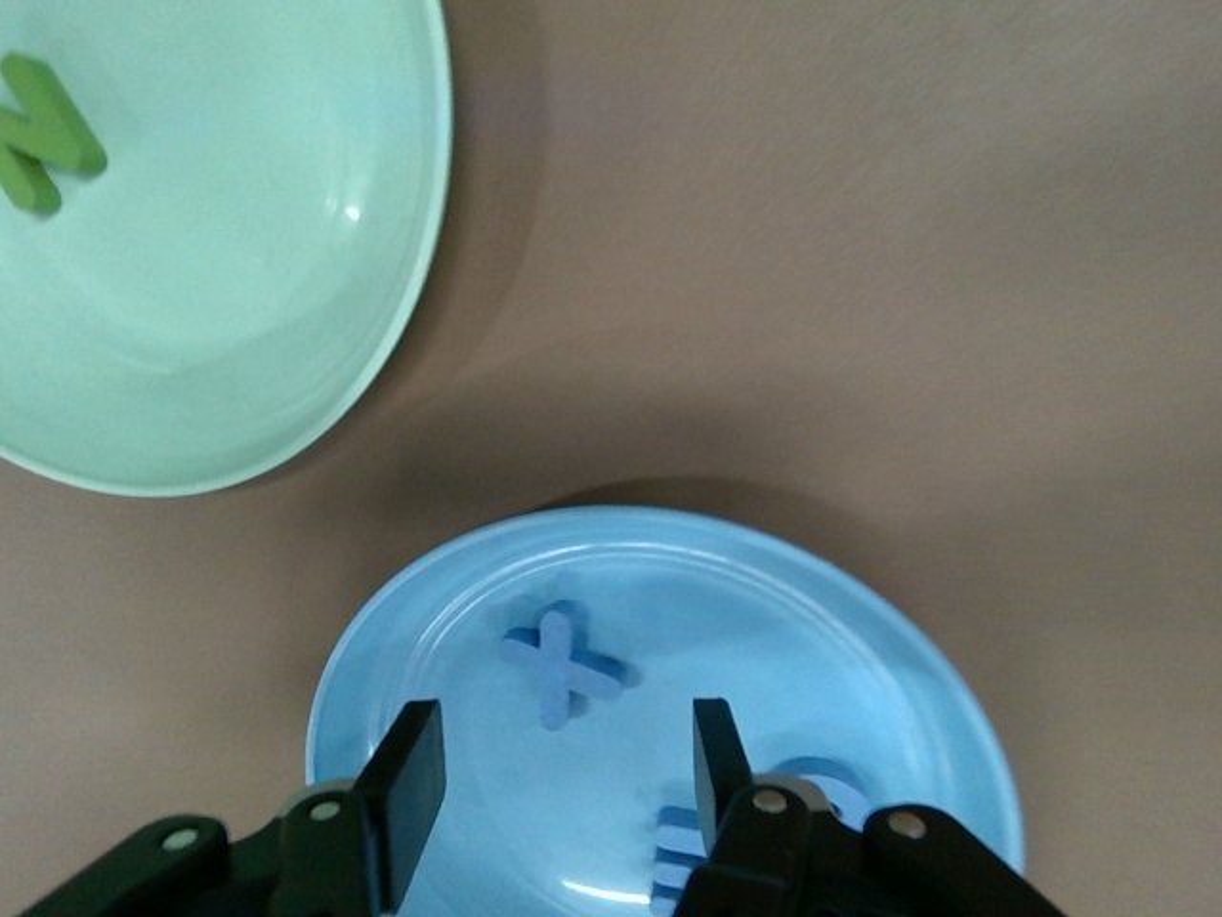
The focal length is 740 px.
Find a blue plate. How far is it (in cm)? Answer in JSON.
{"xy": [707, 606], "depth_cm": 19.1}
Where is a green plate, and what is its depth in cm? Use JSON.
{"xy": [214, 295], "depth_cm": 20.2}
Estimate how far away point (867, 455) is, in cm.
18.5
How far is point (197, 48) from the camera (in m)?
0.186
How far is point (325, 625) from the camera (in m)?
0.233
